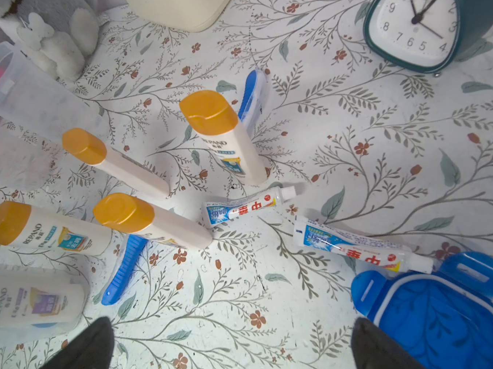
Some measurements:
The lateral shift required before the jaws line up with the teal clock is 6.4 in right.
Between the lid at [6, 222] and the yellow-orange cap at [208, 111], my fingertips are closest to the yellow-orange cap.
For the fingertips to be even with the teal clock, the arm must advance 7.3 in.
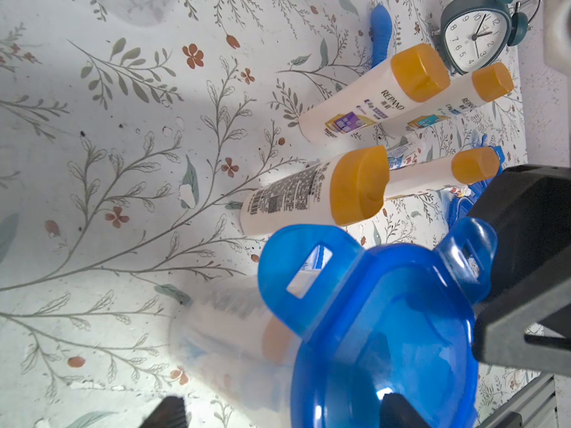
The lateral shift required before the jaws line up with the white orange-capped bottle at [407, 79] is 3.1 in right.
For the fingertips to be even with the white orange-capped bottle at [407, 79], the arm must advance 6.6 in.
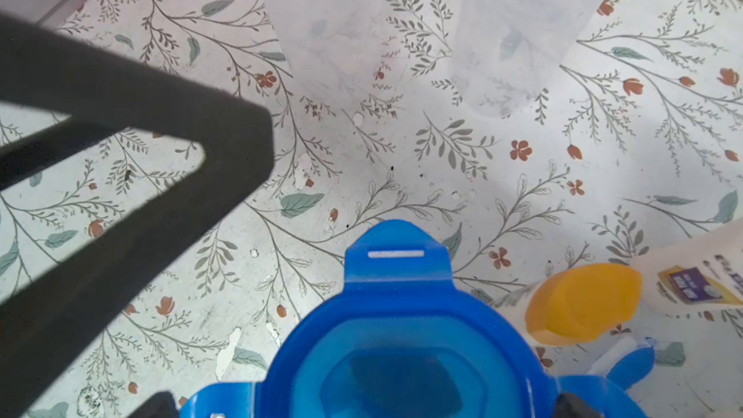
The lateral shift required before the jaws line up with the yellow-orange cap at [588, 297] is 3.2 in right.
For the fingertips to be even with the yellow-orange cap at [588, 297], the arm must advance 1.9 in.
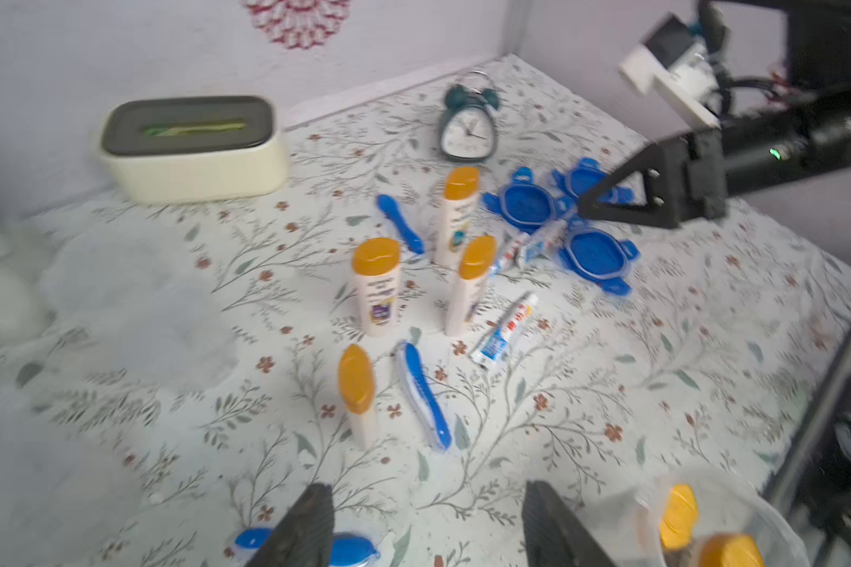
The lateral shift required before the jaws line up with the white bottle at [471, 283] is 1.2 in right.
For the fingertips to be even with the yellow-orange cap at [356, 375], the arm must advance 5.1 in.
